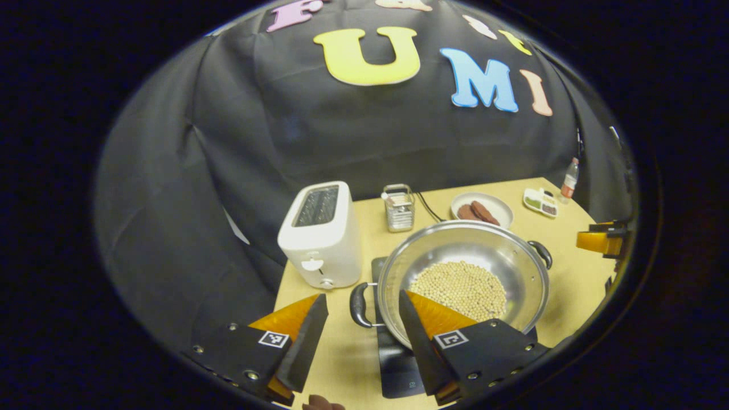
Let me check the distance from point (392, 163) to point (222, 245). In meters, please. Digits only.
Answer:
0.749
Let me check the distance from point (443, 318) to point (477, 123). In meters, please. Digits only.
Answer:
0.766
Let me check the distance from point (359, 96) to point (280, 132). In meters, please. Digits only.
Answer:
0.294
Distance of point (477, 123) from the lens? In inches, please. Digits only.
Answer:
21.5
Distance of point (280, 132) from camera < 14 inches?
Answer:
no
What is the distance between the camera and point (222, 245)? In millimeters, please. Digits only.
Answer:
532
